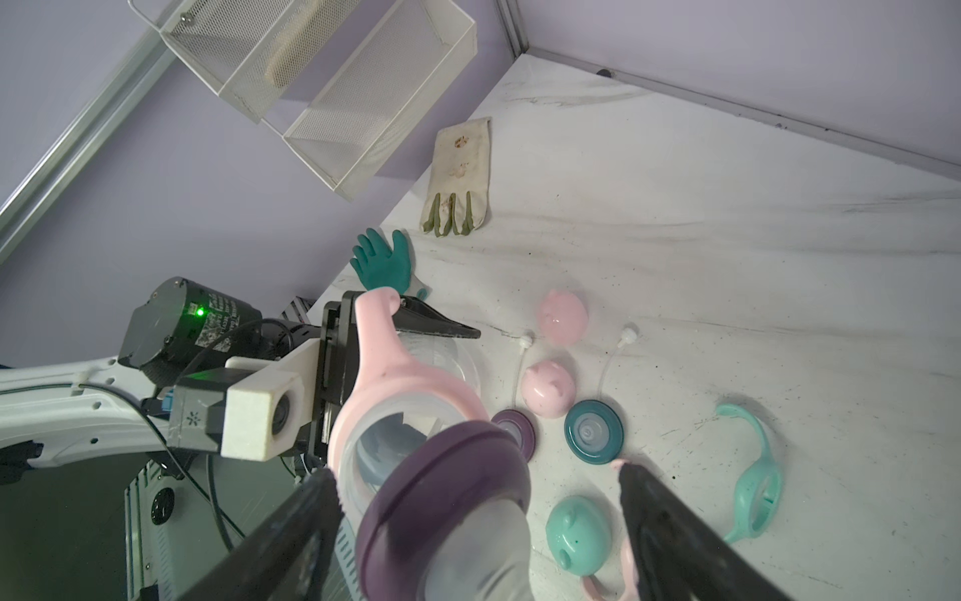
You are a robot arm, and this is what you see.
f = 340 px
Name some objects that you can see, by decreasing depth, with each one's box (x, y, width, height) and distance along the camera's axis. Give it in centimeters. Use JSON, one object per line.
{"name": "teal glove", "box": [350, 228, 62, 66], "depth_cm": 65.8}
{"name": "beige glove", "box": [420, 117, 71, 120], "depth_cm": 63.9}
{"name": "white mesh basket", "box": [283, 0, 194, 200], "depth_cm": 59.2}
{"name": "white mesh basket", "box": [128, 0, 232, 122], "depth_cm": 46.5}
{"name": "teal round lid", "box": [565, 400, 59, 65], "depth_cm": 39.1}
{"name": "teal plastic handle ring", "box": [716, 404, 67, 140], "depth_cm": 30.8}

